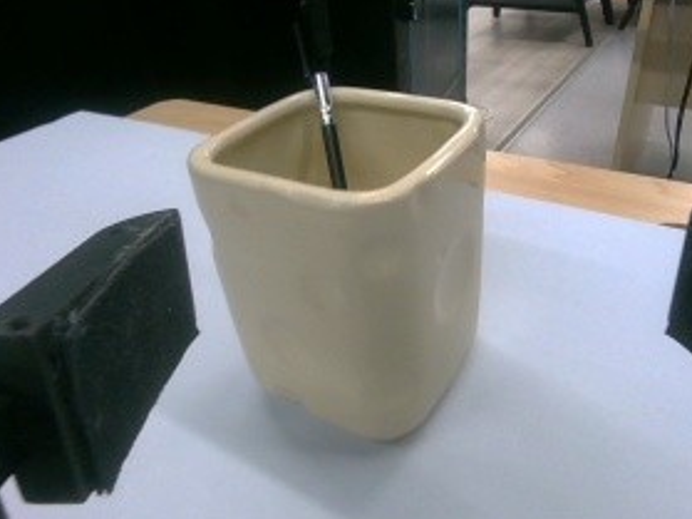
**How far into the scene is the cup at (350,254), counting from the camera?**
The estimated depth of the cup at (350,254) from the camera is 151 mm.

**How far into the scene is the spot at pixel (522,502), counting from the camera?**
The estimated depth of the spot at pixel (522,502) from the camera is 180 mm.

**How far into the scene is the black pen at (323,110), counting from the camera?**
The estimated depth of the black pen at (323,110) from the camera is 210 mm.

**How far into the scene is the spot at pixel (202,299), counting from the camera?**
The estimated depth of the spot at pixel (202,299) from the camera is 296 mm.

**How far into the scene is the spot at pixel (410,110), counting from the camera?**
The estimated depth of the spot at pixel (410,110) from the camera is 201 mm.

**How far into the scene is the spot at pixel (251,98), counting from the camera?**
The estimated depth of the spot at pixel (251,98) from the camera is 1473 mm.

